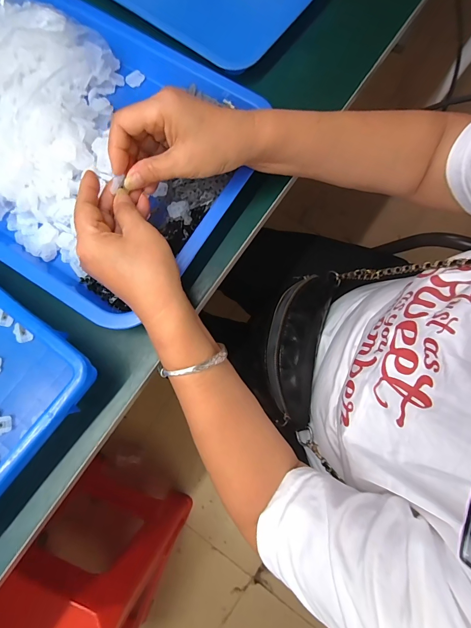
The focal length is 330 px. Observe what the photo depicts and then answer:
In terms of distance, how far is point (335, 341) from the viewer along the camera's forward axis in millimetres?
453

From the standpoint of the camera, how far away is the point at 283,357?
1.463 ft

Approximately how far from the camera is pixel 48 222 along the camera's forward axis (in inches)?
13.75

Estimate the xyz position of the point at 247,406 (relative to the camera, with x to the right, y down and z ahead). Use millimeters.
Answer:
(11, 86, 304)

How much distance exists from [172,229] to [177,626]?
1.163 meters

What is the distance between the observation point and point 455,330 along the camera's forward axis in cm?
24.5

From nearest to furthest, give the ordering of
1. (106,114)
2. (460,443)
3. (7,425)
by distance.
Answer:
(460,443), (7,425), (106,114)

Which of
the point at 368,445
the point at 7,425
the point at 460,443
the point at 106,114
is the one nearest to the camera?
the point at 460,443

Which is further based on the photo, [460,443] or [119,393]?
[119,393]

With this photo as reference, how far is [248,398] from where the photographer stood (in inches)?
12.52

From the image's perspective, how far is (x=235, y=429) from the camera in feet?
0.938

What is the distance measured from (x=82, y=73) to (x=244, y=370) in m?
0.431

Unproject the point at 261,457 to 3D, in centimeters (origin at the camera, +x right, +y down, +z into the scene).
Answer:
(2.3, 12.8, 29.2)

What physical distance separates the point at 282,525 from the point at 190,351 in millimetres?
157

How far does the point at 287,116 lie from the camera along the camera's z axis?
12.00 inches

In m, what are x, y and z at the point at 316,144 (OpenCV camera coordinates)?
(0.076, -0.160, 0.308)

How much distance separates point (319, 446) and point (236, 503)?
196mm

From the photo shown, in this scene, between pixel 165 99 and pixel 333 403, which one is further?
pixel 333 403

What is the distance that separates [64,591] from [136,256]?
62.2 centimetres

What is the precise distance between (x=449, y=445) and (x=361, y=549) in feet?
0.296

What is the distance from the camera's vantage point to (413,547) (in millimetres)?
197

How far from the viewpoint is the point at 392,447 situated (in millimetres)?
259

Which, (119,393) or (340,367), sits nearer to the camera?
(119,393)
